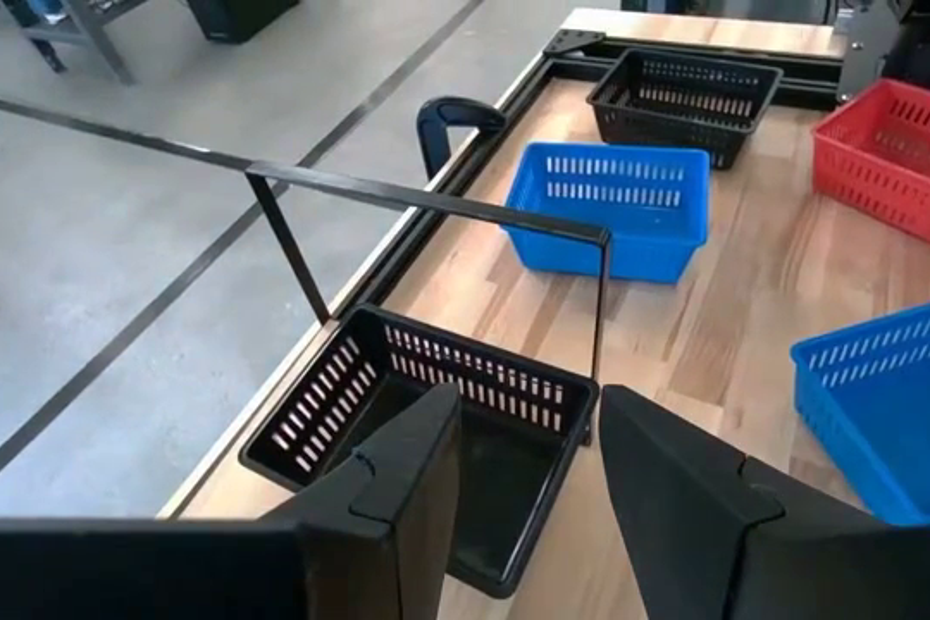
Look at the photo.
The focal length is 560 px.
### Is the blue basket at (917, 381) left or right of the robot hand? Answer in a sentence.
To center on the blue basket at (917, 381), the arm must translate right.

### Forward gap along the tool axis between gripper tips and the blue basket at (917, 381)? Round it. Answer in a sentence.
The approach depth from the fingertips to the blue basket at (917, 381) is about 23 cm.

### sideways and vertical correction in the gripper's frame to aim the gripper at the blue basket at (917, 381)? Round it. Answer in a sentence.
To center the blue basket at (917, 381) on the tool axis, the gripper moves 27 cm to the right and 11 cm down.

